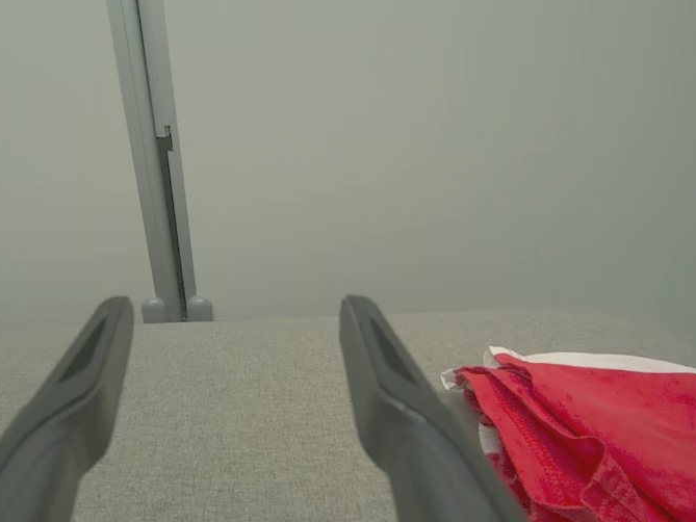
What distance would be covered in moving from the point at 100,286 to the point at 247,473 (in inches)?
21.99

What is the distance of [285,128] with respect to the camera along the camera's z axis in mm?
683

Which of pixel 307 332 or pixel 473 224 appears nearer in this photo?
pixel 307 332

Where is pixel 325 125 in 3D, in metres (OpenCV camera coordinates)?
(-0.031, -0.179, 0.687)

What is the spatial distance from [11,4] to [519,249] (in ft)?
2.467

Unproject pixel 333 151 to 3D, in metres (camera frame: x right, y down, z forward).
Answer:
(-0.021, -0.147, 0.702)

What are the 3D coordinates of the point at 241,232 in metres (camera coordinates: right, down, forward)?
(-0.152, -0.042, 0.732)

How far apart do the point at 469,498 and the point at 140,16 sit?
695 millimetres

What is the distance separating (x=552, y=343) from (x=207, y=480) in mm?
294

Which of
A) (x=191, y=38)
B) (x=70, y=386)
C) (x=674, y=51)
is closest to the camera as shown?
(x=70, y=386)

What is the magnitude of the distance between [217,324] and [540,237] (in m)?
0.506

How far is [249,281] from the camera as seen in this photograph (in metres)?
0.763

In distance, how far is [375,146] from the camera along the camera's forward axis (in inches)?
27.83

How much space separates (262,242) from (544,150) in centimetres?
38.8

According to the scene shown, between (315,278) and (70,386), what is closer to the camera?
(70,386)

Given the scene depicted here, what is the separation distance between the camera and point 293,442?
30.3 centimetres

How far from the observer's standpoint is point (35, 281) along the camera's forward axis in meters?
0.708

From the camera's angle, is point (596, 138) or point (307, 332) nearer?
point (307, 332)

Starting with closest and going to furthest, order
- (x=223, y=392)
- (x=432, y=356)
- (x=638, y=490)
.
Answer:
1. (x=638, y=490)
2. (x=223, y=392)
3. (x=432, y=356)

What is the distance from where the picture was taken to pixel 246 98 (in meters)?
0.660

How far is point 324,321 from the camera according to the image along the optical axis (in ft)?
1.566

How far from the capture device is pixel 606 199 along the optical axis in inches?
30.39

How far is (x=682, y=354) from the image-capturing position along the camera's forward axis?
0.452m
